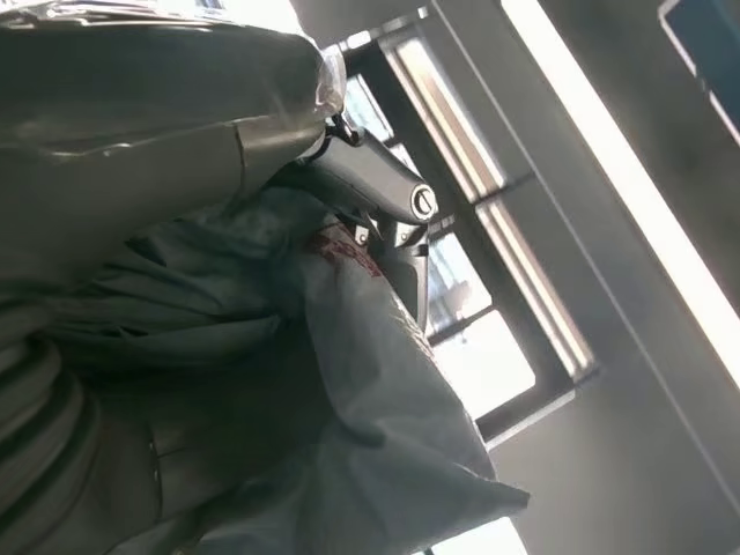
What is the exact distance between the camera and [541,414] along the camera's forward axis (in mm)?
2030

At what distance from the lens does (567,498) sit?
1.998m

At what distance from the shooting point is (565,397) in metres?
2.026

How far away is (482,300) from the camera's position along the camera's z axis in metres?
2.118

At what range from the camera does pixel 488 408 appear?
2.061m
